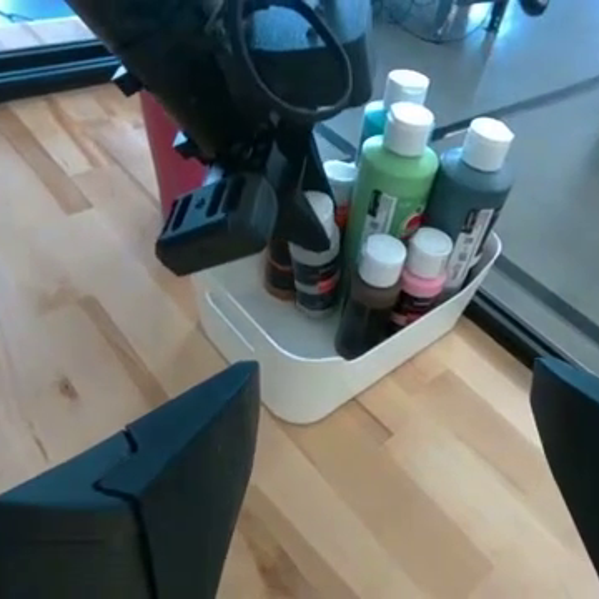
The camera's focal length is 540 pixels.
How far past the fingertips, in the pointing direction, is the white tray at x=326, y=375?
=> 177 millimetres.
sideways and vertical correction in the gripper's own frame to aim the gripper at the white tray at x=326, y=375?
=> Left: 29 millimetres, then down: 95 millimetres.
